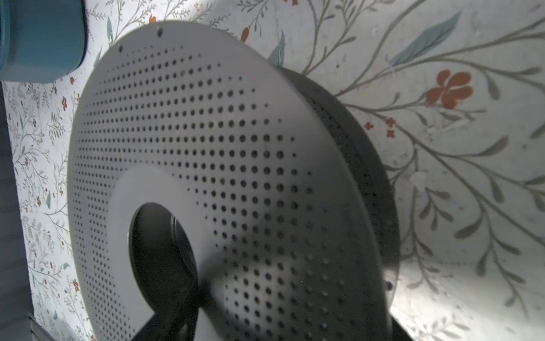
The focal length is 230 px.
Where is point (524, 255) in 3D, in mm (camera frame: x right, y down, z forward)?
(101, 31, 92)

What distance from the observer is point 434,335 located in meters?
0.112

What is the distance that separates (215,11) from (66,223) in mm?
370

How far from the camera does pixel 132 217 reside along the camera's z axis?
0.382 ft

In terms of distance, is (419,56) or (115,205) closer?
(419,56)

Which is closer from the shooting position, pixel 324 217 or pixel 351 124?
pixel 324 217

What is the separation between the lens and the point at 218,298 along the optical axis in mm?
87

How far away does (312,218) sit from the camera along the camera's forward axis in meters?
0.064

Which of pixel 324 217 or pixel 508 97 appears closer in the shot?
pixel 324 217

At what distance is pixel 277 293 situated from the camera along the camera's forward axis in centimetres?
7.2

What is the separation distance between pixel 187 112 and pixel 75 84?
0.985 ft

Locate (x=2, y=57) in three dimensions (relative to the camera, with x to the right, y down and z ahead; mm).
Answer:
(-264, -104, 220)

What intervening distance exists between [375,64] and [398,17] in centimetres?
2.1

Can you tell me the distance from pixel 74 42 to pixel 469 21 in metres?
0.354

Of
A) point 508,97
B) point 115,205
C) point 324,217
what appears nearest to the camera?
point 324,217

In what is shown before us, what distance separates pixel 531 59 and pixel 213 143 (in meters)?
0.121

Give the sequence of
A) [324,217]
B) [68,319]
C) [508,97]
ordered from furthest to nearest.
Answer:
1. [68,319]
2. [508,97]
3. [324,217]

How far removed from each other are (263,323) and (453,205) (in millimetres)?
93

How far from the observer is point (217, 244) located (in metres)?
0.085

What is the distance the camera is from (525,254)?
0.303 feet

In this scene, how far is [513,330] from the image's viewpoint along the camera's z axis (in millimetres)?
97

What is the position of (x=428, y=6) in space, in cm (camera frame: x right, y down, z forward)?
(6.8, -6.7, 9.7)

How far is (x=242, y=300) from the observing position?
0.080 metres
